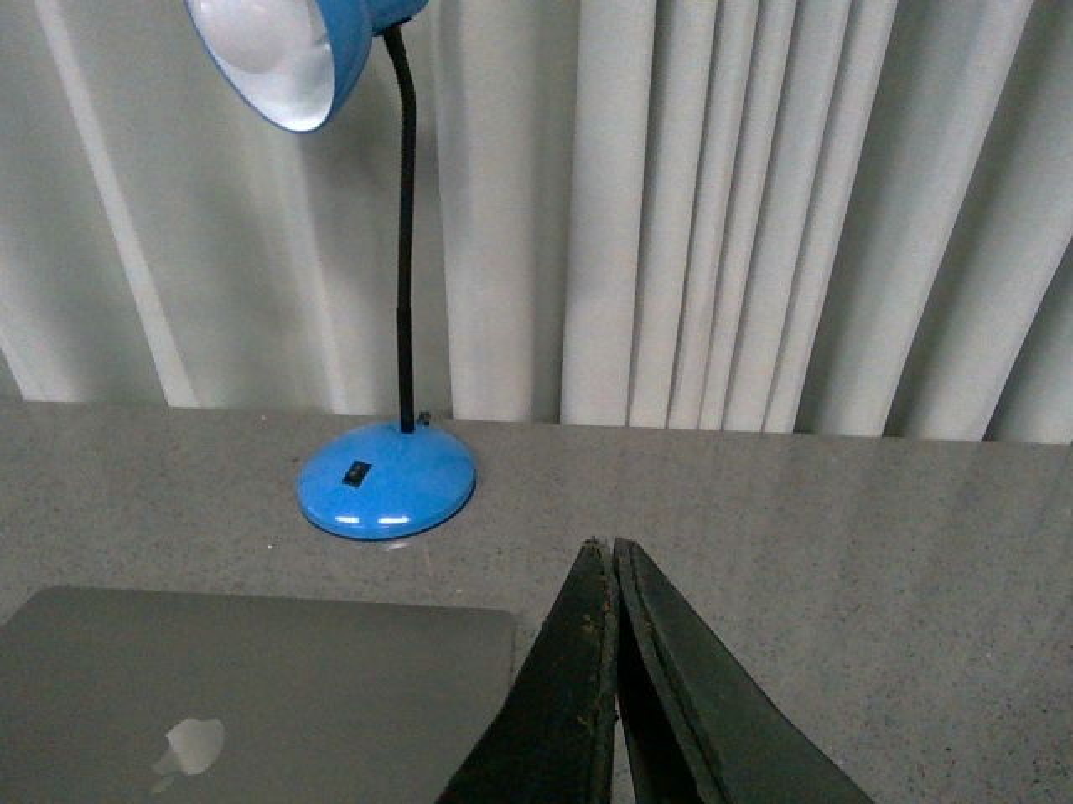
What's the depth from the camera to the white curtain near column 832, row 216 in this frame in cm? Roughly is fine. 49 cm
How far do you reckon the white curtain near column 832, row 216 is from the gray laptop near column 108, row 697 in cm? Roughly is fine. 56 cm
